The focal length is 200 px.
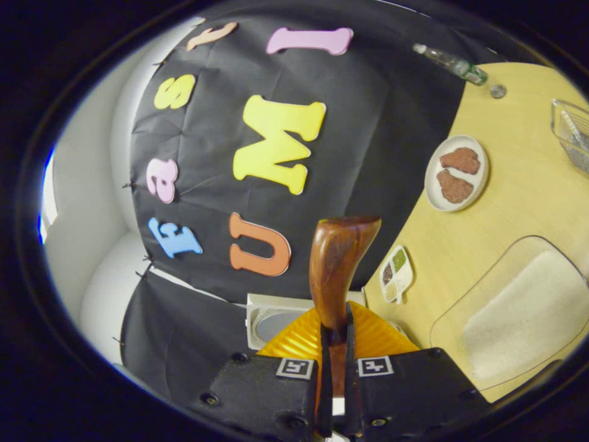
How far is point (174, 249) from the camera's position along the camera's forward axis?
0.966m

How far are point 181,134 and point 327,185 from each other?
69.5 cm

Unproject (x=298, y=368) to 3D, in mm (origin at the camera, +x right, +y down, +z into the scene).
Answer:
(-2, 65, 56)

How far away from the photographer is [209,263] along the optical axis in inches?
37.45

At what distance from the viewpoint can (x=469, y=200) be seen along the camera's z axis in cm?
28.6

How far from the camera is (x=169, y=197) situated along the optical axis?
828mm

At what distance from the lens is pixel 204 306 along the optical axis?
0.947 m

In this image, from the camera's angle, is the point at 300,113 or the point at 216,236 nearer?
the point at 300,113

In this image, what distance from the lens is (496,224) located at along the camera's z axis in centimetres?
21.1

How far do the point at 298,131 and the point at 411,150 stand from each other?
38.8 cm

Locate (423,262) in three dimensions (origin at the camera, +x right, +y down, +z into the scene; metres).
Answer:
(0.350, 0.131, 0.437)

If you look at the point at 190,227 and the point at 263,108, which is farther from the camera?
the point at 190,227

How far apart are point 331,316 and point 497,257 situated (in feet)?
1.136

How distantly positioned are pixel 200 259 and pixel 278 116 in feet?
2.833

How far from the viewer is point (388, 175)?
58.1 centimetres

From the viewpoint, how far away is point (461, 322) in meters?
0.224

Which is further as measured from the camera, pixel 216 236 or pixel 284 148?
pixel 216 236

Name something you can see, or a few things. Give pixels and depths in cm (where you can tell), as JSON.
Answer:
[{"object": "wire chopstick holder", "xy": [584, 145]}, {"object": "clear rice container", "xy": [527, 315]}, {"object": "bottle", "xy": [452, 63]}, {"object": "cooker lid", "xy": [274, 320], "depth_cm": 39.2}, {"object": "small seasoning dish", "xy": [395, 275], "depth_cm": 54.2}, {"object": "wooden spoon", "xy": [338, 264], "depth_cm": 8.2}]
